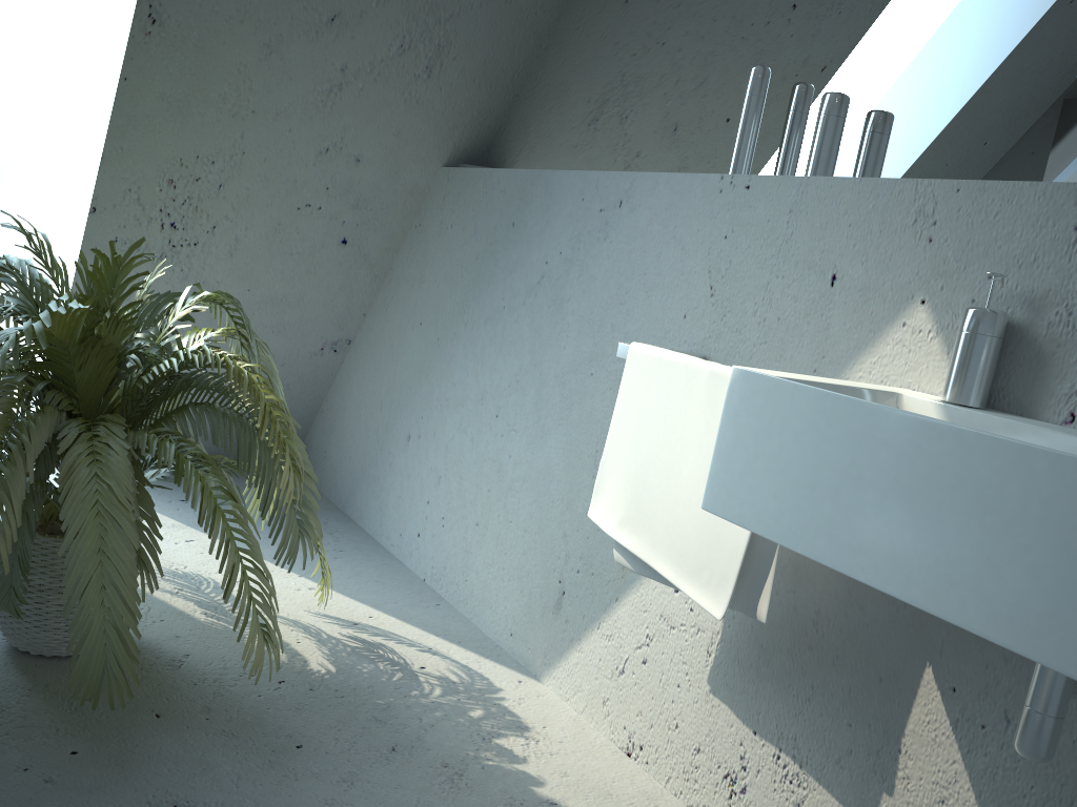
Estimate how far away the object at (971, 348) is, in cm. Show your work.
Edges: (997, 272), (963, 406)
Physical size ≈ 19.9 cm
Apparent size = √((997 − 963)² + (406 − 272)²) = 138 px
Focal length ≈ 930 px
Distance from the camera = focal length × physical size / apparent size = 930 × 19.9 / 138 = 134.1 cm
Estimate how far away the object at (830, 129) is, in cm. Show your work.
Edges: (837, 92), (819, 176)
Physical size ≈ 16.0 cm
Apparent size = √((837 − 819)² + (176 − 92)²) = 86 px
Distance from the camera = focal length × physical size / apparent size = 930 × 16.0 / 86 = 173.0 cm
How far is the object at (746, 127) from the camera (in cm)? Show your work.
Edges: (762, 65), (739, 174)
Physical size ≈ 22.5 cm
Apparent size = √((762 − 739)² + (174 − 65)²) = 111 px
Distance from the camera = focal length × physical size / apparent size = 930 × 22.5 / 111 = 188.5 cm
